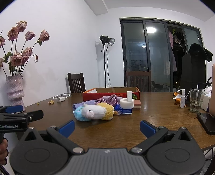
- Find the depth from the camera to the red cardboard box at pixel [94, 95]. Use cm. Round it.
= 56
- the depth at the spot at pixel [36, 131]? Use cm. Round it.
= 7
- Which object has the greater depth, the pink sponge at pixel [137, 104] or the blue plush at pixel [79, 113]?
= pink sponge
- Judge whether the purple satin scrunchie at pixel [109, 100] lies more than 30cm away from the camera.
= Yes
